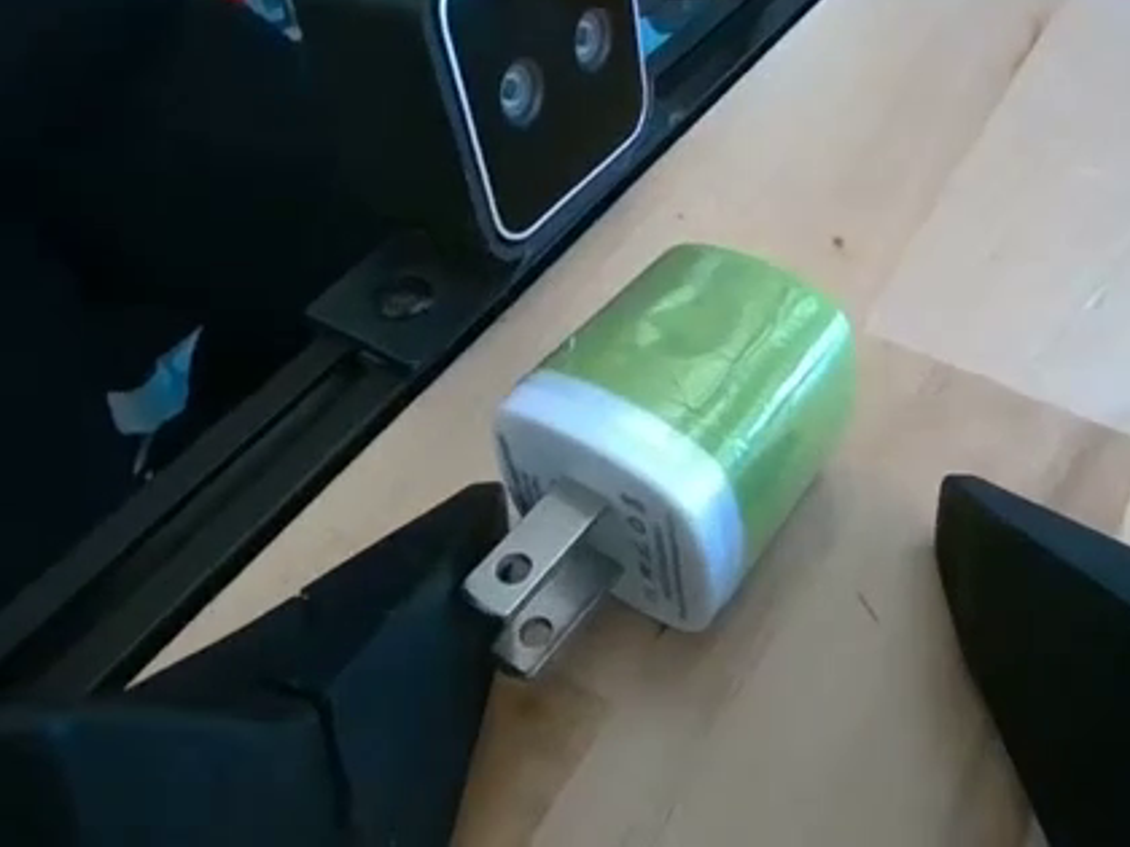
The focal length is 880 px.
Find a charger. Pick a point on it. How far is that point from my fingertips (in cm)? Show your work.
Where the fingertips would meet: at (743, 512), depth ≈ 10.9 cm
Charger: at (673, 420), depth ≈ 8.1 cm
Forward = object depth - fingertip depth = 8.1 - 10.9 = -2.8 cm
Right of the fingertips ≈ -0.9 cm
Down from the fingertips ≈ -1.3 cm
Straight-line distance = √(forward² + right² + down²) = √((-2.8)² + (-0.9)² + (-1.3)²) = 3.2 cm
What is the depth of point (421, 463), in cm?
11.4
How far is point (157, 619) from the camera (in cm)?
10.4
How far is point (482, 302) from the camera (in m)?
0.126
